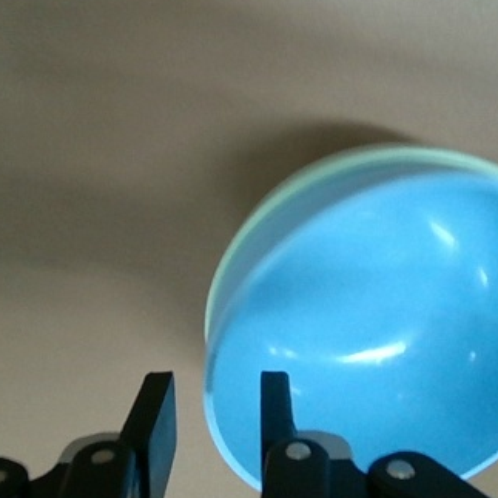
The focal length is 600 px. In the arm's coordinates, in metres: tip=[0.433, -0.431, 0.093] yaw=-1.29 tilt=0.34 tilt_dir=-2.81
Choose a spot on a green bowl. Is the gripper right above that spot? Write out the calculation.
Green bowl: at (249, 242)
Going straight down, the gripper lands at: (219, 350)
Gap right in the picture ≈ 0.010 m
Gap up in the picture ≈ 0.018 m
Picture right, in the arm's axes = (cos(yaw), sin(yaw)) = (cos(-1.29), sin(-1.29)) = (0.277, -0.961)
Picture up, in the arm's axes = (-sin(yaw), cos(yaw)) = (0.961, 0.277)
Move = gap right * picture right + gap up * picture up = 0.010 * (0.277, -0.961) + 0.018 * (0.961, 0.277) = (0.020, -0.005) m
New position = tip + move = (0.433, -0.431) + (0.020, -0.005) = (0.453, -0.436) m
Length of the move = sqrt(0.020^2 + (-0.005)^2) = 0.021 m
Lined up (within 0.02 m)? 0.021 >= 0.02, so no
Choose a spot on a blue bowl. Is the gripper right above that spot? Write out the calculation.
Blue bowl: at (404, 323)
Going straight down, the gripper lands at: (219, 350)
Gap right in the picture ≈ 0.075 m
Gap up in the picture ≈ -0.035 m (measured in the arm's xy plane; from this camera angle, the point appears above the landing spot)
Picture right, in the arm's axes = (cos(yaw), sin(yaw)) = (cos(-1.29), sin(-1.29)) = (0.277, -0.961)
Picture up, in the arm's axes = (-sin(yaw), cos(yaw)) = (0.961, 0.277)
Move = gap right * picture right + gap up * picture up = 0.075 * (0.277, -0.961) + (-0.035) * (0.961, 0.277) = (-0.013, -0.082) m
New position = tip + move = (0.433, -0.431) + (-0.013, -0.082) = (0.420, -0.513) m
Length of the move = sqrt((-0.013)^2 + (-0.082)^2) = 0.083 m
Lined up (within 0.02 m)? 0.083 >= 0.02, so no
